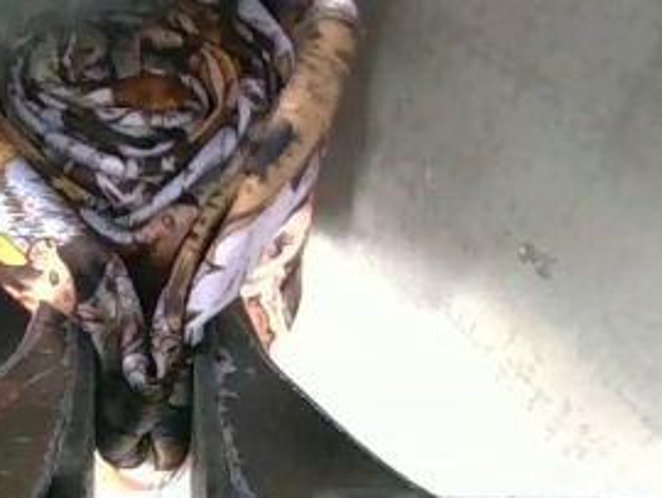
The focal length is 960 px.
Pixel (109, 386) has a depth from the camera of 0.098 m.
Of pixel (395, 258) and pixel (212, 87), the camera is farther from pixel (395, 258).
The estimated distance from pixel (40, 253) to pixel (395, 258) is 0.067 m.
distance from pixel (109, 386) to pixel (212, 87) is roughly 0.052 m
